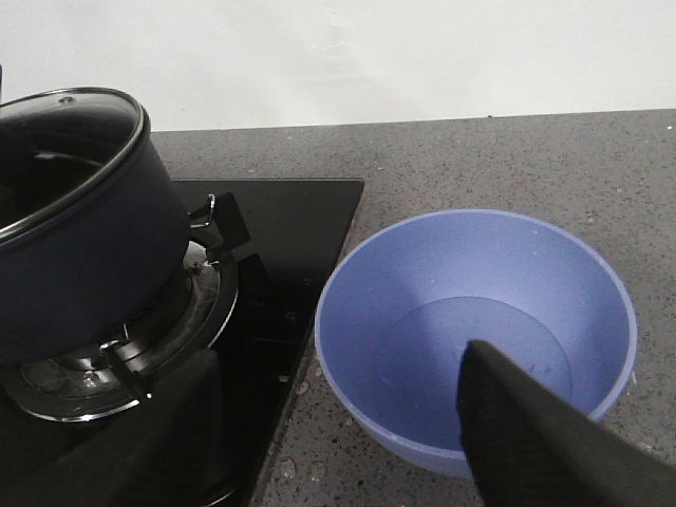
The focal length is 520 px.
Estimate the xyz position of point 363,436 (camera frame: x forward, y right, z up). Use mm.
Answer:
(289, 12, -108)

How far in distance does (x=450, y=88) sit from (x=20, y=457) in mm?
455

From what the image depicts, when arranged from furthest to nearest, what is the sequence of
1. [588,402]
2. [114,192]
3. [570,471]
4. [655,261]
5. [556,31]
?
[556,31], [655,261], [114,192], [588,402], [570,471]

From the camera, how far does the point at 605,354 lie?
0.238 m

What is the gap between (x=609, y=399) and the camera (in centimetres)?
20.2

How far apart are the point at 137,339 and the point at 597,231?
1.055 ft

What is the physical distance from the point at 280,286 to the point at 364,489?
6.29 inches

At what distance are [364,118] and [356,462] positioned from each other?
37.2cm

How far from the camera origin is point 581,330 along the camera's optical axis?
0.885ft

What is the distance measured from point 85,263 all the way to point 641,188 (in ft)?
1.242

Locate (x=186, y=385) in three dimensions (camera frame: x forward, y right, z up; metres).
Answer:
(0.093, -0.028, -0.026)

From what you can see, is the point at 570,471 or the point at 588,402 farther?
the point at 588,402

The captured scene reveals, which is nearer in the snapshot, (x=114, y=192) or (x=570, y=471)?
(x=570, y=471)

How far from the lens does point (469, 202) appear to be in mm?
418

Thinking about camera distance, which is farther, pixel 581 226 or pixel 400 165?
pixel 400 165

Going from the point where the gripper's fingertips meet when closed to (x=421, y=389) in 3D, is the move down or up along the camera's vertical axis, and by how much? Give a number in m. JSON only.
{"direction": "down", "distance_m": 0.050}

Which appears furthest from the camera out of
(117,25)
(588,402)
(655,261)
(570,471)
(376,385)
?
(117,25)

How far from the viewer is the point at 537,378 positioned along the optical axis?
0.915 ft

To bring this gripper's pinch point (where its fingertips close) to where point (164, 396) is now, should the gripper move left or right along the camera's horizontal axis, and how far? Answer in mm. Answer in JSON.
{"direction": "left", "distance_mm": 32}

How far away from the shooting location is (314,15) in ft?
1.607

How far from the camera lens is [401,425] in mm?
273

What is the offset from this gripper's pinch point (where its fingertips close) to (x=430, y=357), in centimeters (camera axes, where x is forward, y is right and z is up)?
(18.5, 5.1, -3.5)

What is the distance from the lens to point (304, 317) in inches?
14.01

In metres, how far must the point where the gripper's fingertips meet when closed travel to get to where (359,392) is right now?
0.160

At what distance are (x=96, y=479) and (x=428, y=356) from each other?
0.825ft

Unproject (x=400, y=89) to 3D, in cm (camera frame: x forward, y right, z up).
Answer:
(52.2, 5.9, 15.4)

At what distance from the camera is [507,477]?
0.294ft
